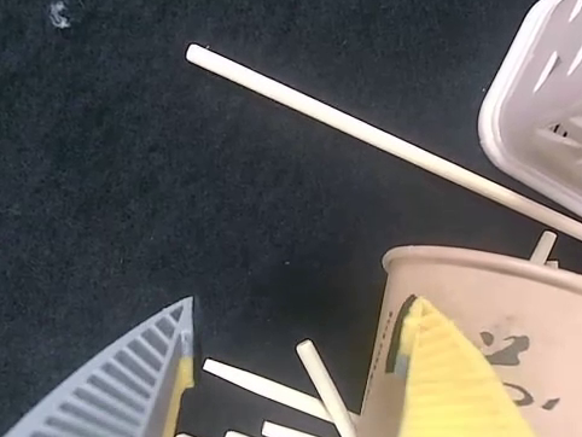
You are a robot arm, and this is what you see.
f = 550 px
Q: Along the viewing direction, how far away is the surface at (442, 231) in centimetres? Answer in JSON.
A: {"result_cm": 19}
Q: the depth at the surface at (209, 239) in centimetres? Answer in JSON.
A: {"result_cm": 18}
Q: Quick one: depth of the surface at (213, 17) in centimetres? Answer in JSON.
A: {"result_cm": 18}
Q: Camera distance of the surface at (228, 303) in centimetres? Answer in JSON.
A: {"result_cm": 18}
